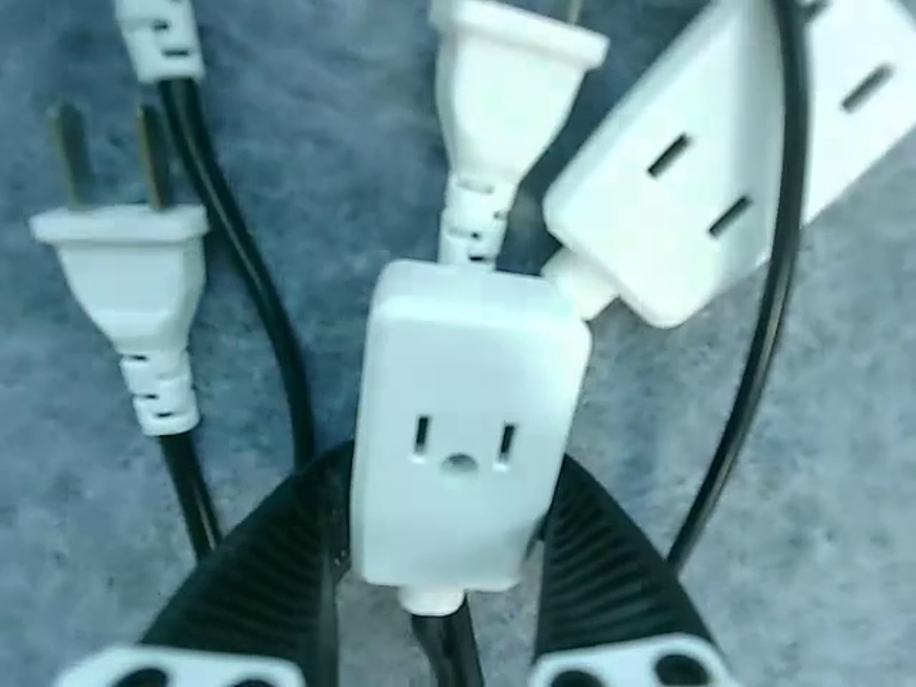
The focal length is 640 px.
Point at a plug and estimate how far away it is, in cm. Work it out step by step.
Location: (132, 258)
Opposite edges: (73, 293), (206, 229)
Apparent span = √((206 - 73)² + (293 - 229)²) = 148 px
Real span ≈ 2.4 cm
Depth = focal length × real span / apparent span = 640 × 2.4 / 148 = 10.4 cm
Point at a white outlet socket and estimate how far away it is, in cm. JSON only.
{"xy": [660, 211], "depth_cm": 9.2}
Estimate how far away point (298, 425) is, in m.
0.114
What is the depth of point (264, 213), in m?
0.108
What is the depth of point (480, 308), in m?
0.087
